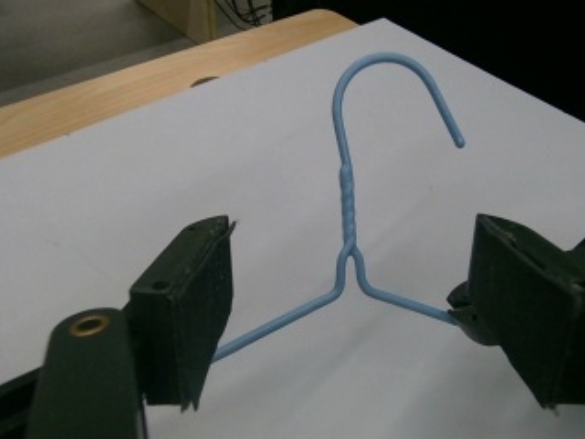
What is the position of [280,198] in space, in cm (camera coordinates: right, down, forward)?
(-0.8, -1.5, 28.8)

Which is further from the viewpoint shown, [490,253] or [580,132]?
[580,132]

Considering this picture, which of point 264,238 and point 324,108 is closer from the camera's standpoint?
point 264,238

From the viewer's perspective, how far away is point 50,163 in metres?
0.293

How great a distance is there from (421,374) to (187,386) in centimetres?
17.5

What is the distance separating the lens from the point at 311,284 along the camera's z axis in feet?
0.802

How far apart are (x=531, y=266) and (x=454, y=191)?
0.247 meters

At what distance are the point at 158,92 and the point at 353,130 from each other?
0.196 m

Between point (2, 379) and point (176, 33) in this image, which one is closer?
point (2, 379)

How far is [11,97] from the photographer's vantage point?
4.131ft

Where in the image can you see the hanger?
[346, 192]

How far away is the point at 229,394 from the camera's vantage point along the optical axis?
201 millimetres

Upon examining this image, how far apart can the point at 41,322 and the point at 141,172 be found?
12.0 cm

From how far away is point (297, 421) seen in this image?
195mm

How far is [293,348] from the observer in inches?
8.59

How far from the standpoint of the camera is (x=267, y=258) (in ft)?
0.833

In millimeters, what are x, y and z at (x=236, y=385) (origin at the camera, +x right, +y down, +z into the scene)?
(-28, 85, 204)

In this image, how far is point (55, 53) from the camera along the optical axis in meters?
1.430
